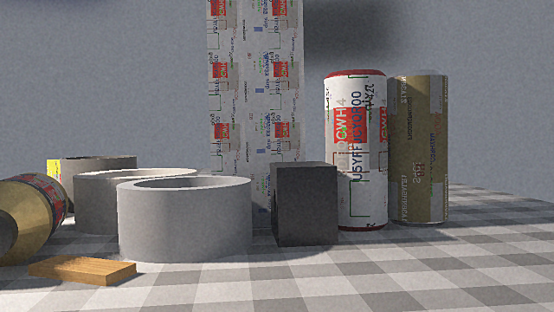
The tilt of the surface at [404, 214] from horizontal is 90 deg.
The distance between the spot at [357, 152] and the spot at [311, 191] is 6 centimetres.
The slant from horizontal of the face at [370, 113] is 90 deg.
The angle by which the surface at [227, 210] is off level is 90 deg.
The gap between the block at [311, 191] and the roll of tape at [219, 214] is 2 centimetres.
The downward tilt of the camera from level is 3 deg.
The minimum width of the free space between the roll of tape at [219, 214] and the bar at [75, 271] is 2 centimetres.
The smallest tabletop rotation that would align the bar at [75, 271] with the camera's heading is 67 deg.
